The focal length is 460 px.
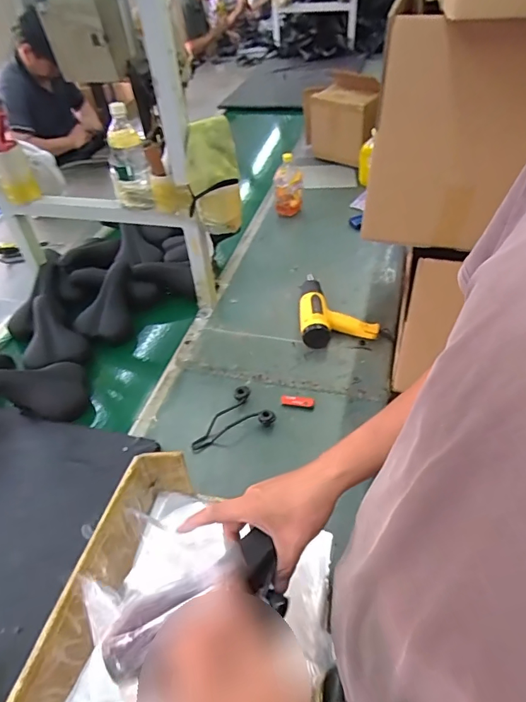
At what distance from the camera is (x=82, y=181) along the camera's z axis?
83.19 inches

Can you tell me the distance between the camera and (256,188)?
1.999 m

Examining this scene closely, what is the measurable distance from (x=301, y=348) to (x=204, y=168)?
18.86 inches

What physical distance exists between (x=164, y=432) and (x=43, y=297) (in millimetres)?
567

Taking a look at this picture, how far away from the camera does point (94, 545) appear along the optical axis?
62.4 cm

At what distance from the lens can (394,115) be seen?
2.306 feet

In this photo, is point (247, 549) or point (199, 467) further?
point (199, 467)

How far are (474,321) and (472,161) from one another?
55.6 cm

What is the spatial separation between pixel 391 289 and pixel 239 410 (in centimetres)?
54.3

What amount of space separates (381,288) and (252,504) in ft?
2.890

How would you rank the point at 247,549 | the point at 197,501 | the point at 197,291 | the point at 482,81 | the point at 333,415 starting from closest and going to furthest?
the point at 247,549
the point at 482,81
the point at 197,501
the point at 333,415
the point at 197,291

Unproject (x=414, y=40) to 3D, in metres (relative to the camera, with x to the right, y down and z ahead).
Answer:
(0.214, -0.437, 0.651)

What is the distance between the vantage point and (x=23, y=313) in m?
1.296

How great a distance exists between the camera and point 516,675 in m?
0.202

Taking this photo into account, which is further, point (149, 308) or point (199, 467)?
point (149, 308)

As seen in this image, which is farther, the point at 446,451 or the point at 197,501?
the point at 197,501

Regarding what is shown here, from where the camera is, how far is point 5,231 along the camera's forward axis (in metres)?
1.819

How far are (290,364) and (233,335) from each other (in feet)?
0.622

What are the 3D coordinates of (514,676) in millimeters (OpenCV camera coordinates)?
(111, 144, 203)

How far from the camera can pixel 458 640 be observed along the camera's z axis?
0.241 metres

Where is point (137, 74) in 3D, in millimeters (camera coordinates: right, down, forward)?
(-532, -1173, 1952)

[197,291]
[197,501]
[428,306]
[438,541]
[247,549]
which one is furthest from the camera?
[197,291]

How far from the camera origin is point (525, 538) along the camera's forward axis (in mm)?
204
